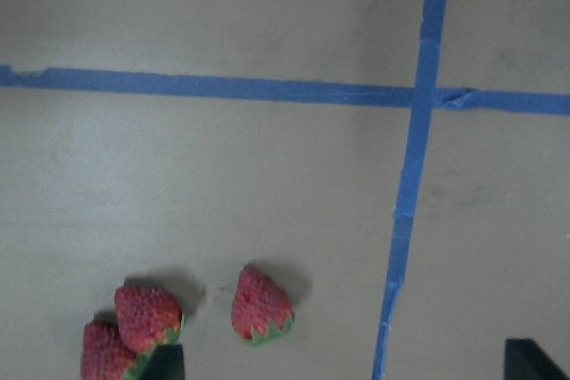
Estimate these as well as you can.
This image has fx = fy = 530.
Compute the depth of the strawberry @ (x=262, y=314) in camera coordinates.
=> Roughly 10.1 inches from the viewpoint.
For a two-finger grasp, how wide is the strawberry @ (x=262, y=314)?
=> Approximately 1.1 inches.
